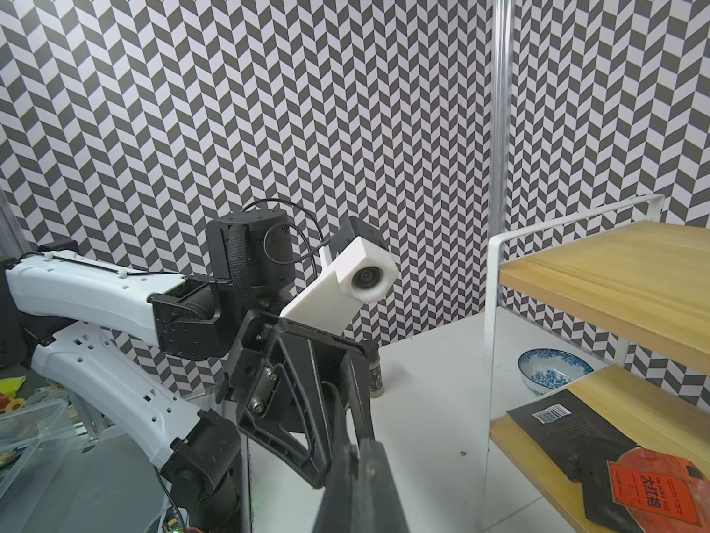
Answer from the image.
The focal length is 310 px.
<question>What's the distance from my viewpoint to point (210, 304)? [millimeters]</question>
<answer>~287 mm</answer>
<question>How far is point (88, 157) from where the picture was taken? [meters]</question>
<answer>~0.512 m</answer>
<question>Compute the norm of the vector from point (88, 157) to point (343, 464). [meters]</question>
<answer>~0.661 m</answer>
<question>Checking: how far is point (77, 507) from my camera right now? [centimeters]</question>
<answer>~46.1 cm</answer>
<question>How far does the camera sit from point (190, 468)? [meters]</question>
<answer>~0.386 m</answer>
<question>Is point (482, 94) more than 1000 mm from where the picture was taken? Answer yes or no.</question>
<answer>No</answer>
